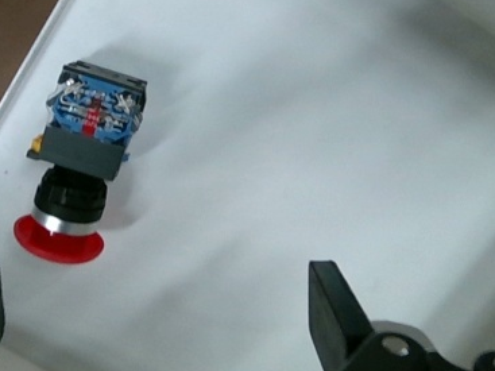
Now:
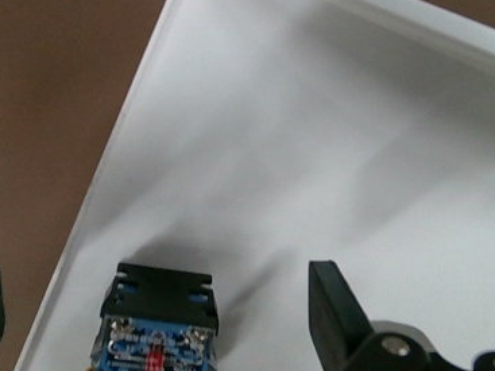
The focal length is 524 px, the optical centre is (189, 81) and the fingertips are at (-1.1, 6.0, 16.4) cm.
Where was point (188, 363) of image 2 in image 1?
[117, 117]
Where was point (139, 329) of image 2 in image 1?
[85, 86]
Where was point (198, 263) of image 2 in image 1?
[138, 70]
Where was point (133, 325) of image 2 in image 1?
[81, 81]
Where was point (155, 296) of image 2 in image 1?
[101, 73]
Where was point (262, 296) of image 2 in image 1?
[184, 102]
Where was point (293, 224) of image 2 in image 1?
[217, 57]
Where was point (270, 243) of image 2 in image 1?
[196, 63]
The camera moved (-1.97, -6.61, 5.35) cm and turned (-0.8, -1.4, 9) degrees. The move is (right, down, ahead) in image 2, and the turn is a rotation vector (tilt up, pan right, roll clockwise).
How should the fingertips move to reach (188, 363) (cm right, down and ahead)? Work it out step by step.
In image 1: (117, 117)
Lens distortion: small
Corrected for the turn = (117, 117) rotated by (0.8, 1.4, -9) degrees = (136, 119)
Shift in y = 119 − 363 = -244 px
Pixels from centre = 119 − 81 = 38 px
Depth = (focal length × move down − pixels from centre × move ahead) / shift = (524 × (-6.61) − 38 × 5.35) / (-244) = (-3463.64 − 203.3) / (-244) = -3666.94 / (-244) = 15.0 cm
Right of the camera = (x − centre x) × depth / focal length = (188 − 189) × 15.0 / 524 = 0.0 cm
Down from the camera = (y − centre y) × depth / focal length = (363 − 81) × 15.0 / 524 = 8.1 cm
From the fingertips = (right, down, depth) − fingertips = (0.0, 8.1, 15.0) − (-1.1, 6.0, 16.4) = (1.1, 2.1, -1.4) cm
Between the fingers? no
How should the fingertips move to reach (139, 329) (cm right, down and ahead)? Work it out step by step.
In image 1: (85, 86)
Lens distortion: small
Corrected for the turn = (85, 86) rotated by (0.8, 1.4, -9) degrees = (100, 94)
Shift in y = 94 − 329 = -235 px
Pixels from centre = 94 − 81 = 13 px
Depth = (focal length × move down − pixels from centre × move ahead) / shift = (524 × (-6.61) − 13 × 5.35) / (-235) = (-3463.64 − 69.55) / (-235) = -3533.19 / (-235) = 15.0 cm
Right of the camera = (x − centre x) × depth / focal length = (139 − 189) × 15.0 / 524 = -1.4 cm
Down from the camera = (y − centre y) × depth / focal length = (329 − 81) × 15.0 / 524 = 7.1 cm
From the fingertips = (right, down, depth) − fingertips = (-1.4, 7.1, 15.0) − (-1.1, 6.0, 16.4) = (-0.3, 1.1, -1.4) cm
Between the fingers? maybe
